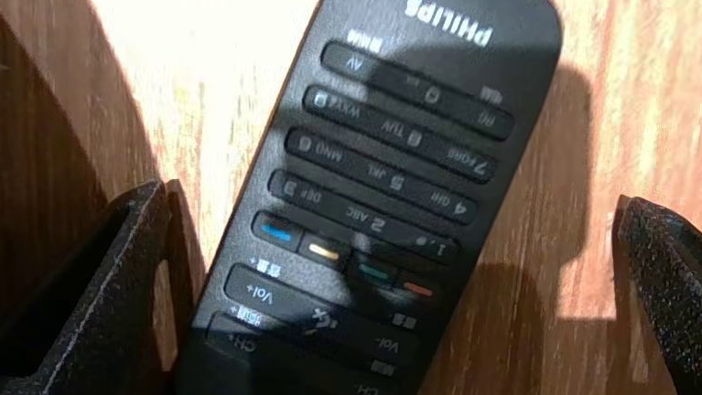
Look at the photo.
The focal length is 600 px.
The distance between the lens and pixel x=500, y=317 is 13 centimetres.
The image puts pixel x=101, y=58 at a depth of 13 centimetres.
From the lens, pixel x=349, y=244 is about 12 centimetres away.
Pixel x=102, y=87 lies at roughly 13 centimetres from the camera.
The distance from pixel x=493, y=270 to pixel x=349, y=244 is 4 centimetres.
